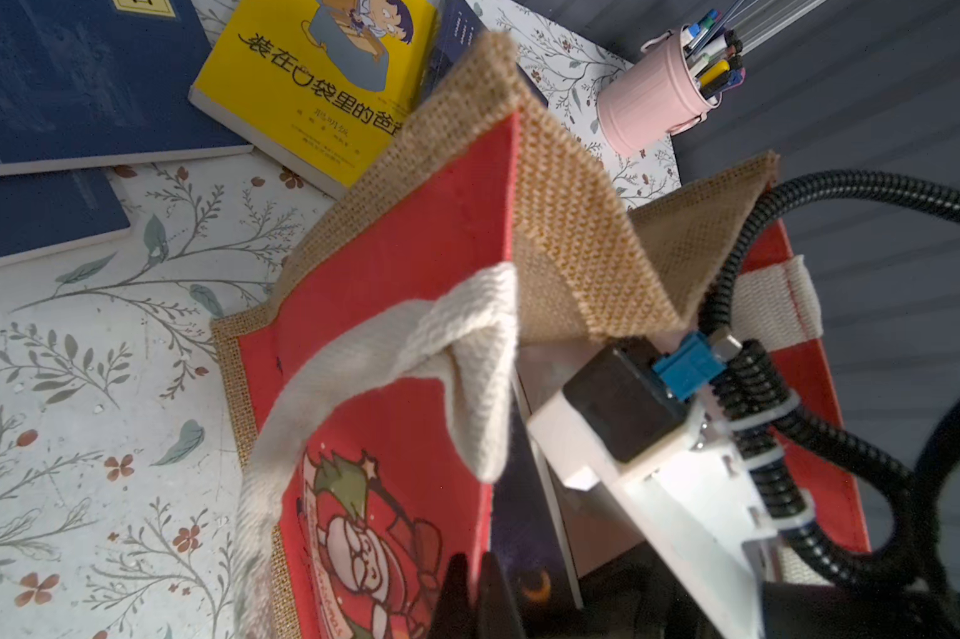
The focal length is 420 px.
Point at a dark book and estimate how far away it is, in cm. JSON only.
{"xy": [456, 25], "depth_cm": 38.0}
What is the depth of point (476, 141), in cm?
7.9
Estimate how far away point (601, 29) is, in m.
0.566
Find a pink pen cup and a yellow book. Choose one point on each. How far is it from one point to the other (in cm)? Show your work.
Pink pen cup: pixel (652, 103), depth ≈ 50.3 cm
Yellow book: pixel (310, 75), depth ≈ 29.8 cm
Difference across the image ≈ 34.2 cm
Depth difference = 50.3 - 29.8 = 20.5 cm
Total distance = sqrt(difference across the image^2 + depth difference^2) = sqrt(34.2^2 + 20.5^2) = 39.9 cm
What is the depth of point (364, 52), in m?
0.331
